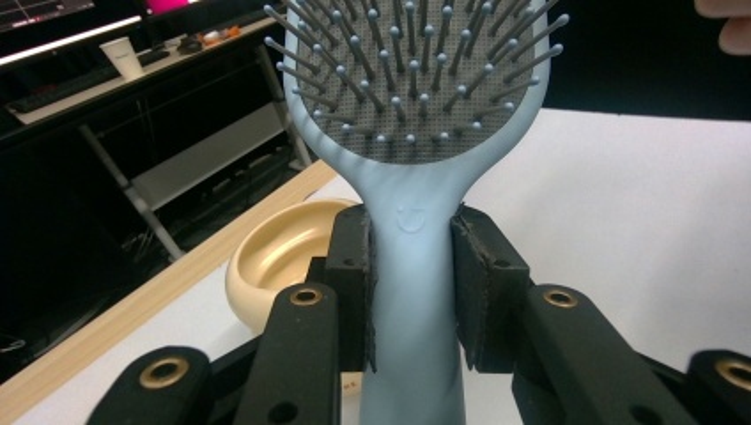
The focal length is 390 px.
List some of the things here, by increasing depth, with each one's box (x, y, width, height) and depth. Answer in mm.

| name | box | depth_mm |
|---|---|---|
| beige bowl | [225, 198, 136, 197] | 267 |
| black keyboard | [7, 50, 163, 63] | 993 |
| white cup | [99, 37, 44, 43] | 1044 |
| black desk | [0, 18, 310, 241] | 1606 |

